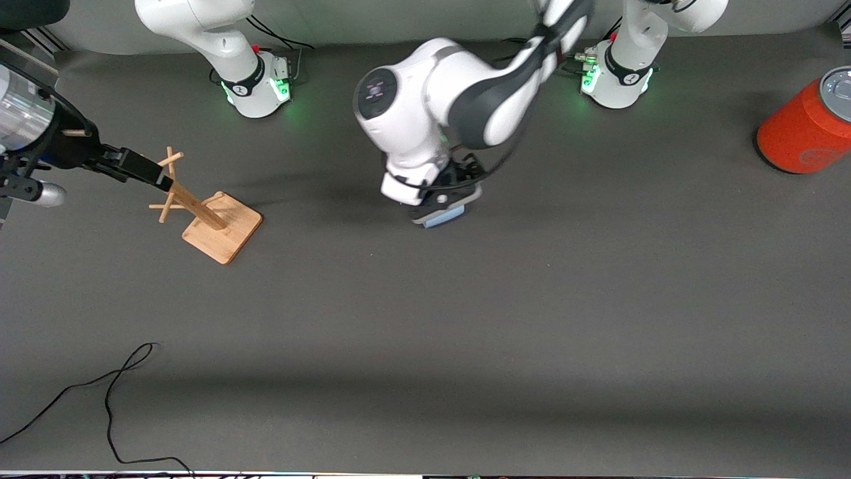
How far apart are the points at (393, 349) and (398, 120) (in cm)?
62.9
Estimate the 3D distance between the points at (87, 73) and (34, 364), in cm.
88.5
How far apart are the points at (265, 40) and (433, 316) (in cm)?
100.3
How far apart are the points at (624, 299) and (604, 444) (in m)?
0.328
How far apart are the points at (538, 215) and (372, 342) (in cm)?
52.8
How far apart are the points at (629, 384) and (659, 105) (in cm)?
77.3
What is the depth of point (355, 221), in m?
1.143
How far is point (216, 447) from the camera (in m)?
0.963
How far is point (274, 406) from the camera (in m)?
0.986
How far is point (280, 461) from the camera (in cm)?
94.9
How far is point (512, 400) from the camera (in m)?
0.972
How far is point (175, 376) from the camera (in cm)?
101.5
